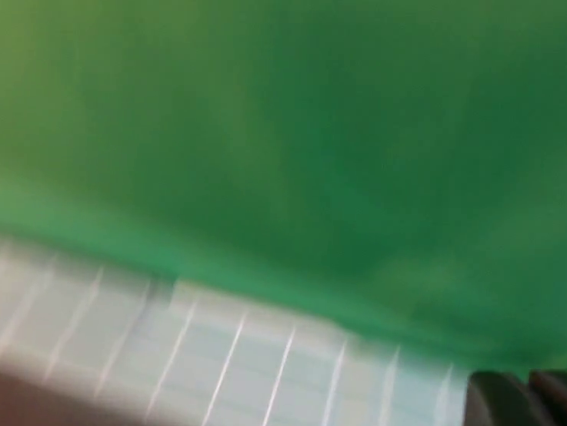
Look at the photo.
**Question:** Compare the spot at <85, 363> with the spot at <484, 38>: which one is closer to the camera? Tell me briefly.
**Answer:** Should be the spot at <484, 38>.

**Question:** Compare the spot at <345, 143> with the spot at <168, 309>: which one is closer to the camera? Tell me briefly.
**Answer:** Should be the spot at <345, 143>.

**Question:** Compare the spot at <14, 191> with the spot at <514, 189>: which one is closer to the camera? Tell me briefly.
**Answer:** Should be the spot at <514, 189>.

**Question:** Where along the depth axis is the spot at <425, 42>, counting from the camera? Answer in a sentence.
**Answer:** It's 49.6 cm away.

